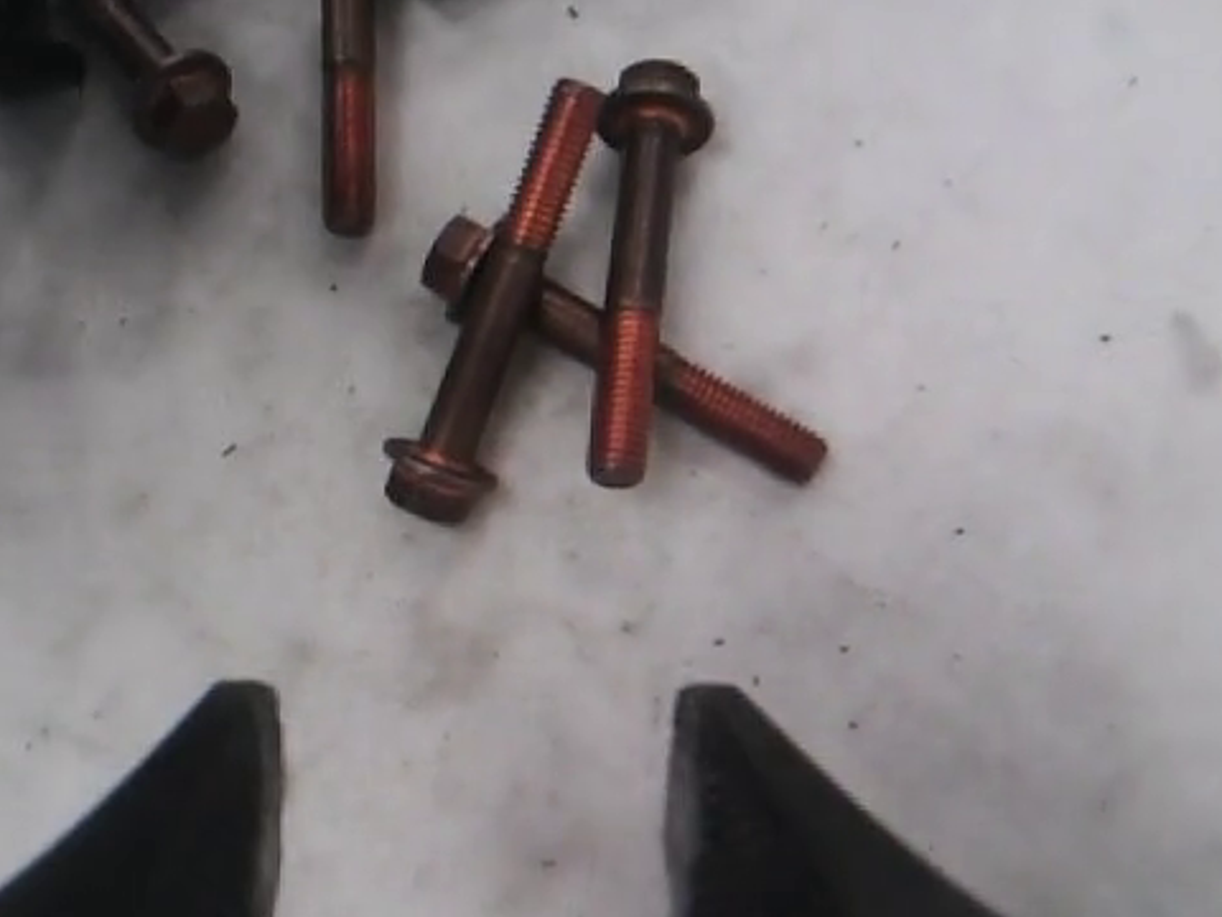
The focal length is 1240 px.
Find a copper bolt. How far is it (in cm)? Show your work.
Location: (653, 120)
Endpoints: (588, 470), (668, 63)
Size in pixels = √((668 - 588)² + (470 - 63)²) = 415 px
Physical size ≈ 7.2 cm
Depth = focal length × physical size / size in pixels = 1240 × 7.2 / 415 = 21.5 cm
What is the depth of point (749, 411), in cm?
20.6
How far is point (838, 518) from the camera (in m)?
0.209
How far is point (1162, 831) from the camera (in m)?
0.195
